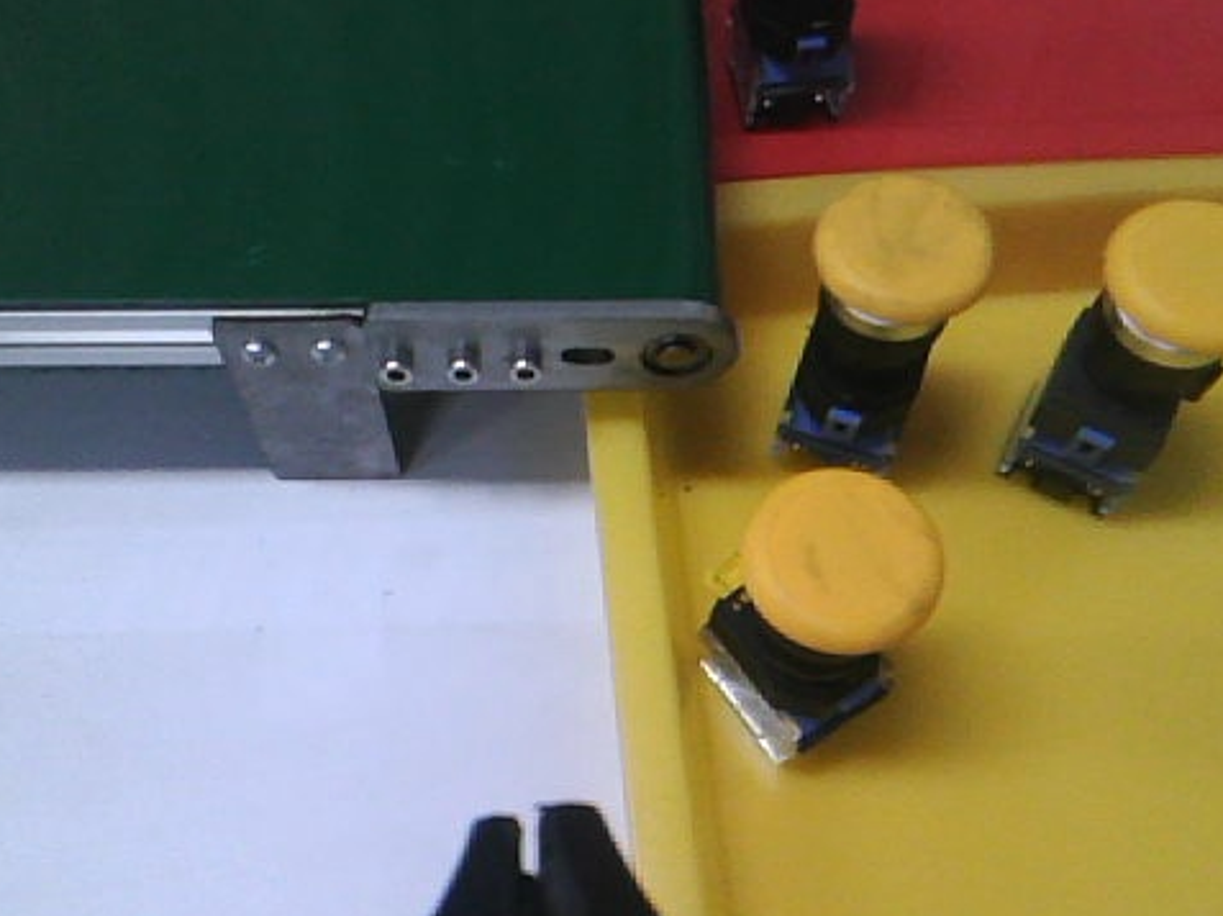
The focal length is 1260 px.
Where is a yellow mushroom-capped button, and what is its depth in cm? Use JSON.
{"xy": [844, 555], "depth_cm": 23.7}
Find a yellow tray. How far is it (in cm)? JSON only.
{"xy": [1037, 914], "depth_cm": 28.1}
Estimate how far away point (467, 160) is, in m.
0.289
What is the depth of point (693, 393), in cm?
34.2
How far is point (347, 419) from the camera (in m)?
0.307
